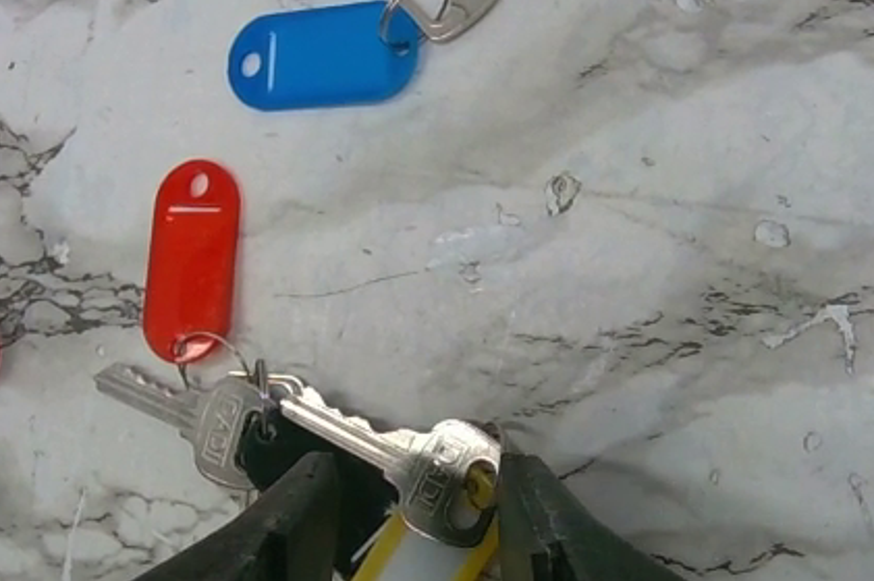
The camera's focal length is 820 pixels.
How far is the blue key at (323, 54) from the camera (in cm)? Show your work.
Real size ≈ 2.2 cm
Edges: (319, 8), (329, 105)
Size in the image = √((329 - 319)² + (105 - 8)²) = 98 px
Depth = focal length × real size / size in the image = 820 × 2.2 / 98 = 18.4 cm
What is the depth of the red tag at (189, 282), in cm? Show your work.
Real size ≈ 4.8 cm
Edges: (183, 360), (200, 160)
Size in the image = √((200 - 183)² + (360 - 160)²) = 201 px
Depth = focal length × real size / size in the image = 820 × 4.8 / 201 = 19.6 cm
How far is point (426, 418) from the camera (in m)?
0.18
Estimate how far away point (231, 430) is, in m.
0.19
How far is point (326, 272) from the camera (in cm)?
18.5
